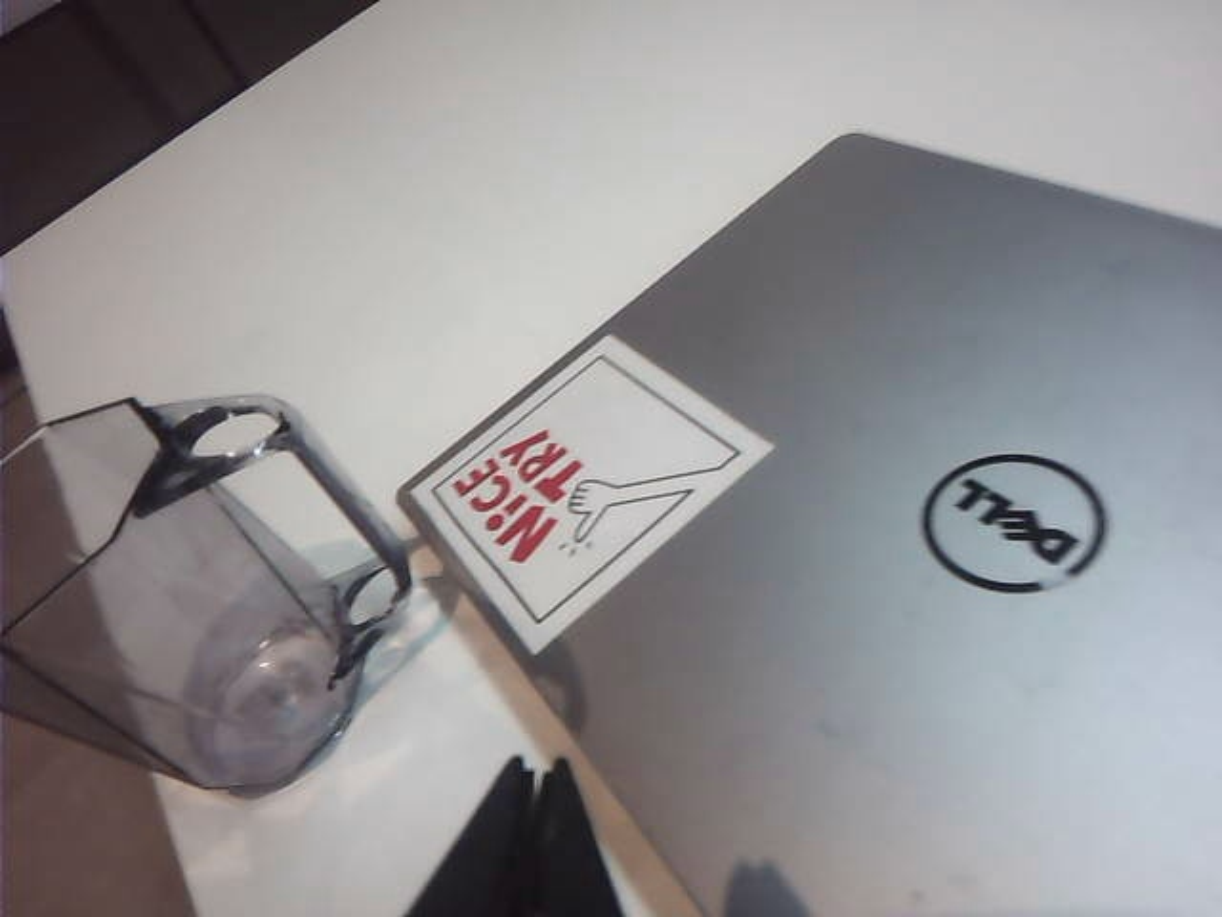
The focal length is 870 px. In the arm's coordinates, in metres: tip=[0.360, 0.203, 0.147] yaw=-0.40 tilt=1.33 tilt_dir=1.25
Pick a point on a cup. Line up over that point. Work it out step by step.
Cup: at (193, 612)
Spot straight below the gripper: below the image
Gap right in the image ≈ -0.129 m
Gap up in the image ≈ 0.087 m
Image right, in the arm's axes = (cos(yaw), sin(yaw)) = (cos(-0.40), sin(-0.40)) = (0.921, -0.389)
Image up, in the arm's axes = (-sin(yaw), cos(yaw)) = (0.389, 0.921)
Move = gap right × image right + gap up × image up = -0.129 × (0.921, -0.389) + 0.087 × (0.389, 0.921) = (-0.085, 0.130) m
Target = tip + move = (0.360, 0.203) + (-0.085, 0.130) = (0.275, 0.333) m
Distance to move = √((-0.085)² + 0.130²) = 0.155 m
Lined up already (within 0.02 m)? 0.155 ≥ 0.02, so no
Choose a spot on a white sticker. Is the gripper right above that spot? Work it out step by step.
White sticker: at (583, 488)
Spot straight below the gripper: below the image
Gap right in the image ≈ -0.040 m
Gap up in the image ≈ 0.141 m
Image right, in the arm's axes = (cos(yaw), sin(yaw)) = (cos(-0.40), sin(-0.40)) = (0.921, -0.389)
Image up, in the arm's axes = (-sin(yaw), cos(yaw)) = (0.389, 0.921)
Move = gap right × image right + gap up × image up = -0.040 × (0.921, -0.389) + 0.141 × (0.389, 0.921) = (0.018, 0.145) m
Target = tip + move = (0.360, 0.203) + (0.018, 0.145) = (0.378, 0.348) m
Distance to move = √(0.018² + 0.145²) = 0.146 m
Lined up (within 0.02 m)? 0.146 ≥ 0.02, so no
